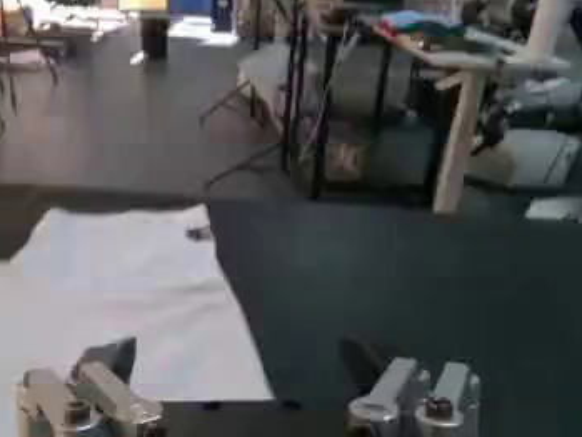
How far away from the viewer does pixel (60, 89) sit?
3.94 meters.
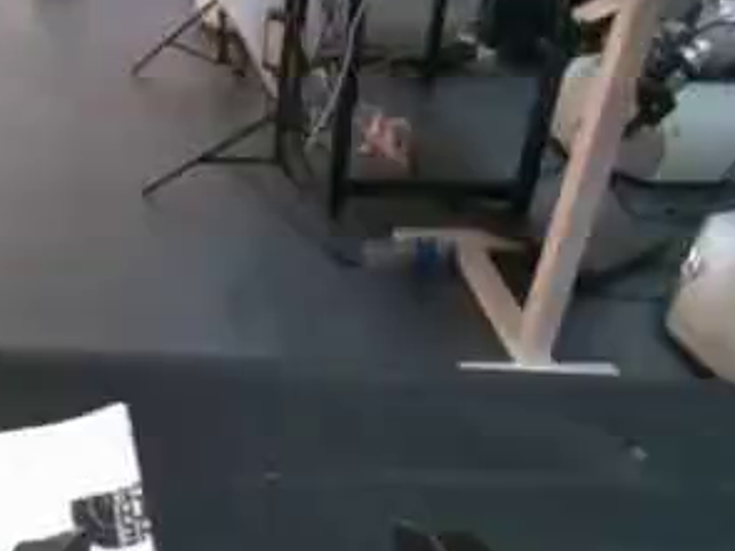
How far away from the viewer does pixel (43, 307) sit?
1.72 meters.
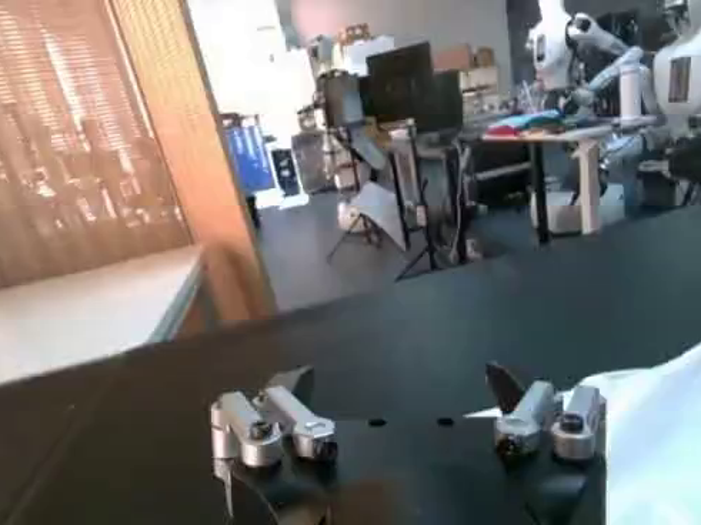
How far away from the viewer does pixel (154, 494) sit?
0.37 meters.
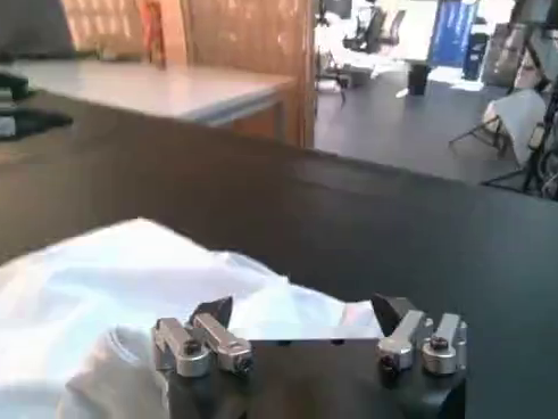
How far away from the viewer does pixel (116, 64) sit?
1.40 meters.
